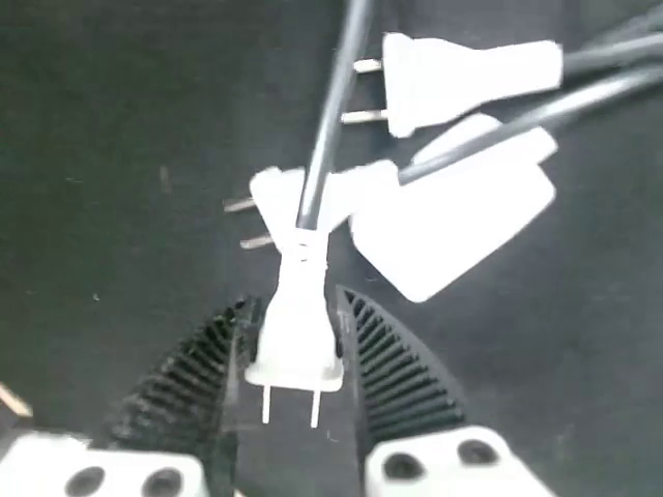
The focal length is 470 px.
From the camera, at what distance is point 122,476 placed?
7.1 cm

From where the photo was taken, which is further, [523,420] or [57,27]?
[523,420]

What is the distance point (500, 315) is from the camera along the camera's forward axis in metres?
0.161

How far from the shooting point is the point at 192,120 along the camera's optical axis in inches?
5.17

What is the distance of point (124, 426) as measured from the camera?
8.2 cm

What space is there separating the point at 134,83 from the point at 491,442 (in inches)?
4.71

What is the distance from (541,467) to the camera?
195 millimetres

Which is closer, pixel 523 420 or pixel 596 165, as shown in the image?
pixel 596 165

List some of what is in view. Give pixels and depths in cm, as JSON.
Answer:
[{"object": "white two-prong plug", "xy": [298, 347], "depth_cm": 11.9}, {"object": "white block", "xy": [456, 222], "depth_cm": 12.4}]

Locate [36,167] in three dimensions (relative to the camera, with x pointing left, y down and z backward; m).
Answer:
(0.084, -0.022, -0.138)

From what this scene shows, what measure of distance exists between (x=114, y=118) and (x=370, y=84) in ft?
0.234

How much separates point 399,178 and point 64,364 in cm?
14.0

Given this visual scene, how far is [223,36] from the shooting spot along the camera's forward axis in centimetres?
12.1

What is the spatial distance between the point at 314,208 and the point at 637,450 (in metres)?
0.173

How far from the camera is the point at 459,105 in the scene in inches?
4.52

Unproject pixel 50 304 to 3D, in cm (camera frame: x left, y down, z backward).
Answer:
(9.3, 2.2, -16.0)

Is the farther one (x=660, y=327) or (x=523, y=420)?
(x=523, y=420)

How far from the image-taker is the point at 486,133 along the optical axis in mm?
116
